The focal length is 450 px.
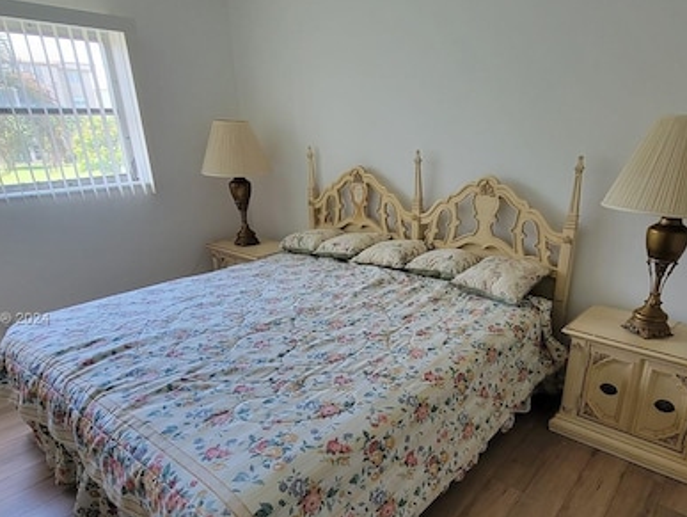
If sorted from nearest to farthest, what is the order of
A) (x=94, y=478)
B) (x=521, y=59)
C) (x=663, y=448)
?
(x=94, y=478)
(x=663, y=448)
(x=521, y=59)

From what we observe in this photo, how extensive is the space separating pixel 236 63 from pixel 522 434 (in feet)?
10.6

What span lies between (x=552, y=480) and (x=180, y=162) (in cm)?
308

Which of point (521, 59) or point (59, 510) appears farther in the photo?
point (521, 59)

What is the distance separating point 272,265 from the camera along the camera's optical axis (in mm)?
2758

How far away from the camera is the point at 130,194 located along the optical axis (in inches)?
126

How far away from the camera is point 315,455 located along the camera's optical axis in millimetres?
1080

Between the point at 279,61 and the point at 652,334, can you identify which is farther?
the point at 279,61

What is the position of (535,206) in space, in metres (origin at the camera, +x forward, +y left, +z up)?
(2.24, -0.99, 0.25)

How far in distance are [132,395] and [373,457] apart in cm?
75

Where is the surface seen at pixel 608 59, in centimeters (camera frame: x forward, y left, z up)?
(194, -114, 83)

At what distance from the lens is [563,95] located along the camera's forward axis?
2.07 m

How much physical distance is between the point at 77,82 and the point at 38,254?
1026 millimetres

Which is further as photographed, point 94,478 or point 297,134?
point 297,134

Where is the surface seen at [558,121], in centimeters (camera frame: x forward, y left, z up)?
(211, -102, 63)

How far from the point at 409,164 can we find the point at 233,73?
1.72 metres

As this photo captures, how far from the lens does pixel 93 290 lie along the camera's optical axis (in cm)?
310

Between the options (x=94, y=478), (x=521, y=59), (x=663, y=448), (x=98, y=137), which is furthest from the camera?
(x=98, y=137)

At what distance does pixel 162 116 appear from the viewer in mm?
3304

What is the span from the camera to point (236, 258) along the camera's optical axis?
3.34 meters

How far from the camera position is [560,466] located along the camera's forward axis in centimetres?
169

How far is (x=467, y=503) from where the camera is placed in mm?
1543

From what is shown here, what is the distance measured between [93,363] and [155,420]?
488 millimetres
